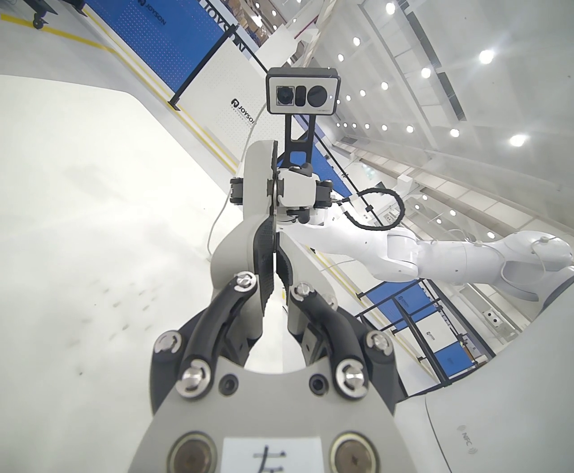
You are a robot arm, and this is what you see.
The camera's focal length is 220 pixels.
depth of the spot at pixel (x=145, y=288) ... 25 cm
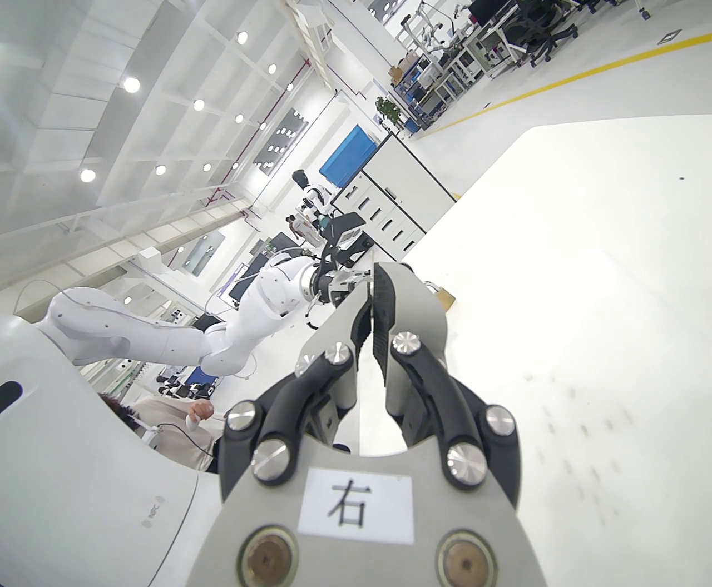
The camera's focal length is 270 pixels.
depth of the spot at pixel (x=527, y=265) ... 34 cm
